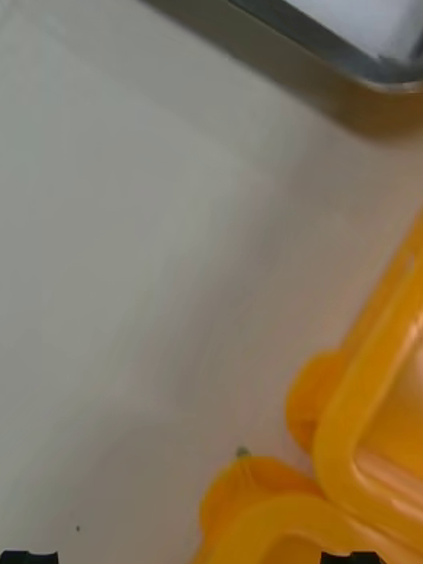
Operator: The spot at pixel 156,191 is it farther from camera than the spot at pixel 361,537? (Y/N)
Robot: Y.
Operator: From the viewpoint of this shot, is the spot at pixel 369,484 under 12 centimeters away? (Y/N)
Robot: N.
Operator: Is the distance from the camera to the spot at pixel 353,93 greater than the distance to the spot at pixel 391,317? (Y/N)
Robot: Y.
Operator: Judge whether the spot at pixel 148,496 lies more than 20 centimeters away from the camera. (Y/N)
Robot: Y.
Operator: Is the gap between the camera and the spot at pixel 342,381 smaller than 47 centimeters? (Y/N)
Robot: Y.
